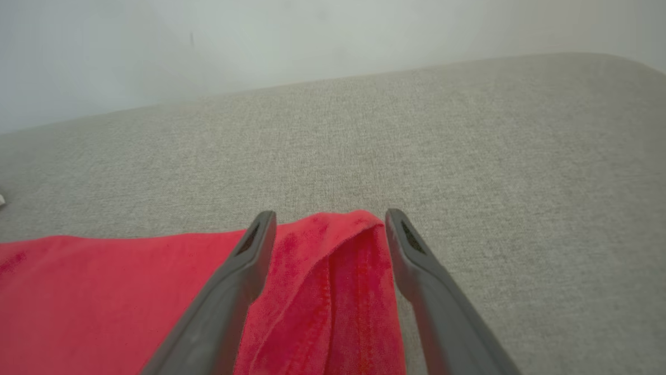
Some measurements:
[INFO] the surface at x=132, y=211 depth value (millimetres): 165
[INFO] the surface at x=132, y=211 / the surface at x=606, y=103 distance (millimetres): 339
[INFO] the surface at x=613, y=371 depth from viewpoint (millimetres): 96
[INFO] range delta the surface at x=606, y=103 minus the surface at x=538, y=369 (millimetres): 97
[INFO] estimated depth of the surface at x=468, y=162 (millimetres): 165
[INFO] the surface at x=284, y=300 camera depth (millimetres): 117
